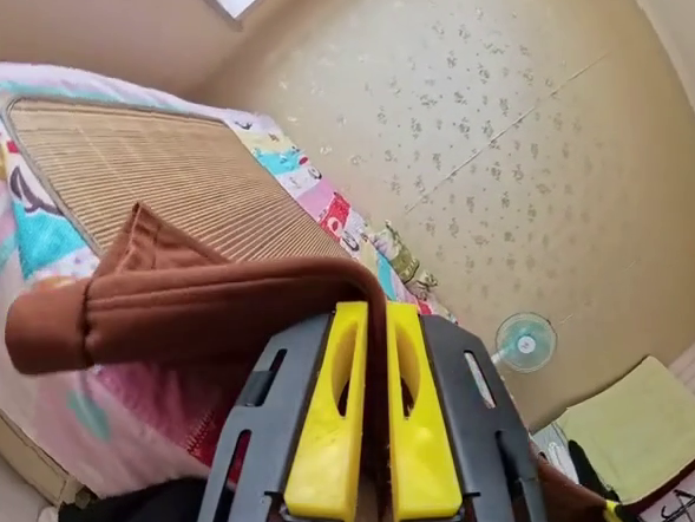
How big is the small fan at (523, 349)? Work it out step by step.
Physical size ~ 38.3 cm
Edge pixels: (518, 371), (532, 313)
Size in the image = sqrt((532 - 518)**2 + (371 - 313)**2) = 60 px
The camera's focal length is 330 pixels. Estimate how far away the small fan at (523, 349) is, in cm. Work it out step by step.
Depth = focal length * physical size / size in the image = 330 * 38.3 / 60 = 210.6 cm
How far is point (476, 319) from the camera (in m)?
2.26
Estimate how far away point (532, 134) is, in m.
1.78
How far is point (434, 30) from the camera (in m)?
1.52
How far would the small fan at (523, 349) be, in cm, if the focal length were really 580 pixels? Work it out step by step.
Depth = focal length * physical size / size in the image = 580 * 38.3 / 60 = 370.2 cm
